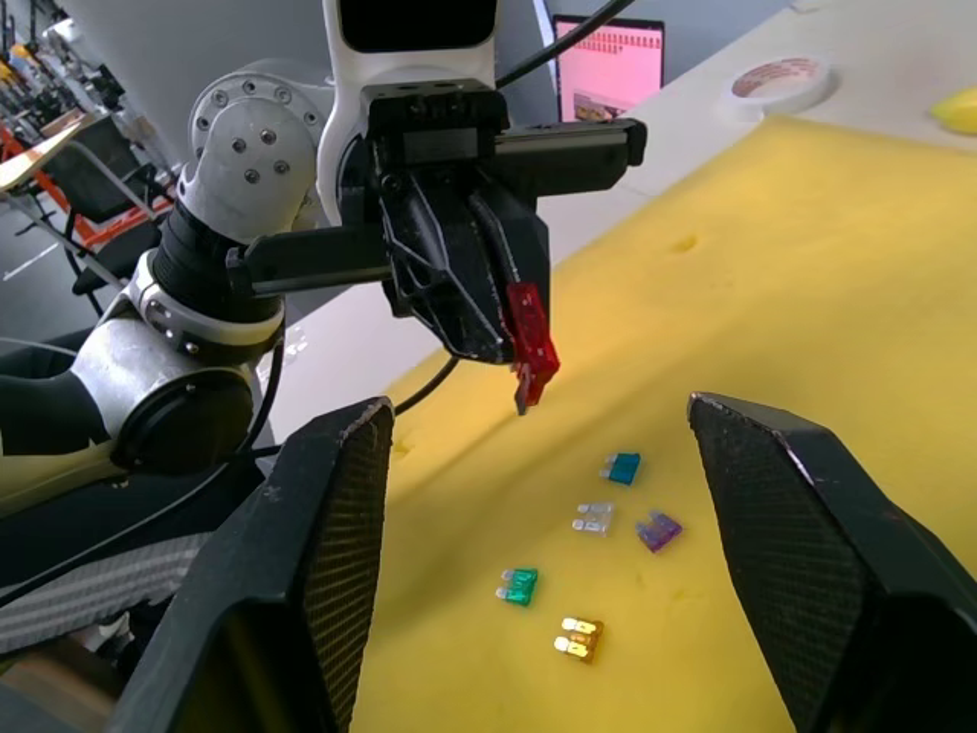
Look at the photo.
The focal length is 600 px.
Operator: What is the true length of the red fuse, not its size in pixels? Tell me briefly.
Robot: It's 2.2 cm long.
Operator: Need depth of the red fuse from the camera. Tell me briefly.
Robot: It's about 10.6 cm away.
